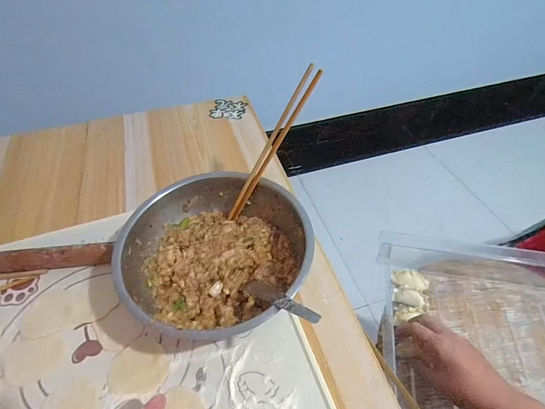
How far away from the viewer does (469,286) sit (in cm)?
53.6

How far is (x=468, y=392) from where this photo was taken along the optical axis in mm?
367

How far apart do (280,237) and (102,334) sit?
25.1 cm

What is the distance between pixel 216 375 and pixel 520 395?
12.66 inches

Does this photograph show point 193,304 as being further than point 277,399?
Yes

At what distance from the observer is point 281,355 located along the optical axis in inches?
14.95

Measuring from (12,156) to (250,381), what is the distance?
61.8 cm

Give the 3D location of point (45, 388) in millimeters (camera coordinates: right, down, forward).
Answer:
(-248, 201, 360)

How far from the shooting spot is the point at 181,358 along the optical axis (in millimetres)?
381

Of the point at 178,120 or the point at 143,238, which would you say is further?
the point at 178,120

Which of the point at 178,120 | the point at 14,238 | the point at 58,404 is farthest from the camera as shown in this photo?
the point at 178,120

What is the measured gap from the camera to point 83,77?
1.25 meters

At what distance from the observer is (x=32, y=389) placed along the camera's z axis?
36.0 centimetres

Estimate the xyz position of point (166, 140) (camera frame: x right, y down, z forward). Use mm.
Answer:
(-211, -126, 653)

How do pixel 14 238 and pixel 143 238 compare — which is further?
pixel 14 238

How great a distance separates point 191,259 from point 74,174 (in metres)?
0.33

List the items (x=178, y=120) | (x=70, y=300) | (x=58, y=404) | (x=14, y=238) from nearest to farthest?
1. (x=58, y=404)
2. (x=70, y=300)
3. (x=14, y=238)
4. (x=178, y=120)

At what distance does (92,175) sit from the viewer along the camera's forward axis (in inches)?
23.50

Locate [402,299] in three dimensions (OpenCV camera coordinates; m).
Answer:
(0.200, 0.146, 0.506)

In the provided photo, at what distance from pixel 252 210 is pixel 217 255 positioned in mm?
101

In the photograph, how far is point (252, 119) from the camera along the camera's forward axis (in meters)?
0.71

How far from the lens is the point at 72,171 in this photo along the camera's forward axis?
1.988ft

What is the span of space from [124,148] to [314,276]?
45.1cm
